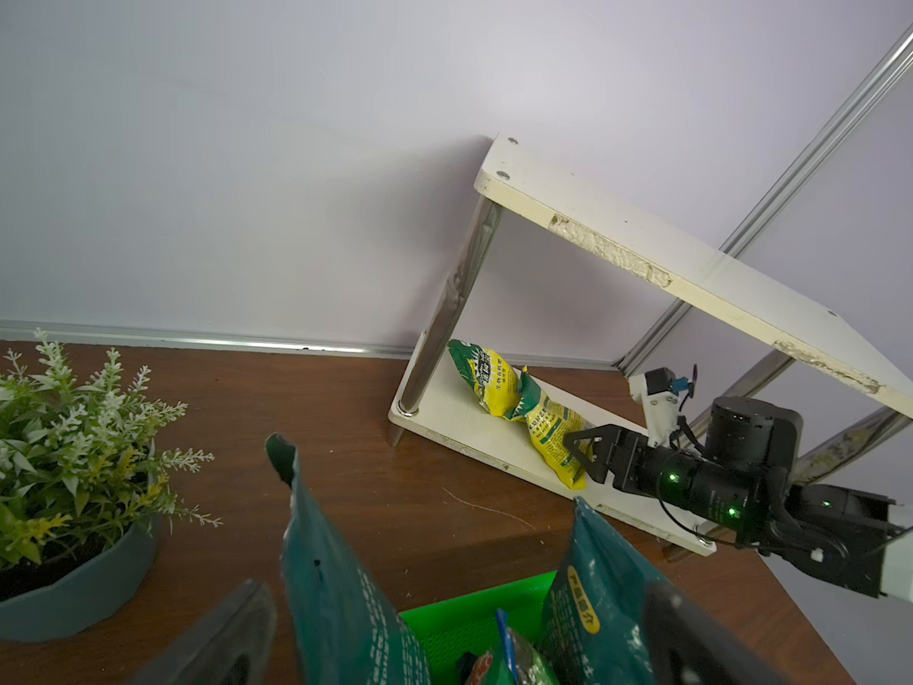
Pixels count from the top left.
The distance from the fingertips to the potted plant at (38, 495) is 27.3 cm.
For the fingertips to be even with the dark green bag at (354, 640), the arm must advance 2.7 cm.
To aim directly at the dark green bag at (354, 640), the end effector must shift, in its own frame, down.
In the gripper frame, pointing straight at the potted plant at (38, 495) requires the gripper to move down.
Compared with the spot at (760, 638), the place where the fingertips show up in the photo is higher.
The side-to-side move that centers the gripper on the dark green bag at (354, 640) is 3.8 cm left.
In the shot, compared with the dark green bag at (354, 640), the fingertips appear higher.
